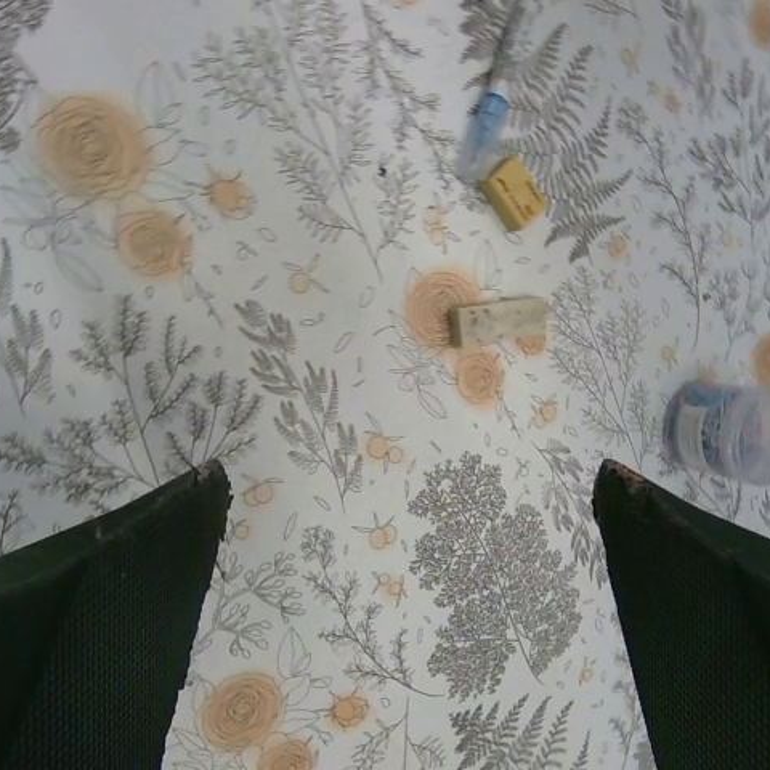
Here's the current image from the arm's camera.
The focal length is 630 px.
How far should the jaws open to grab the tan block seen at (x=496, y=320)? Measure in cm. Just the number.

2

Depth estimate for the tabletop seen at (x=303, y=241), please. Measure in cm. Just the number.

29

Before the grasp: does the yellow block seen at (x=512, y=194) fit within a 4 cm grip aperture?

Yes.

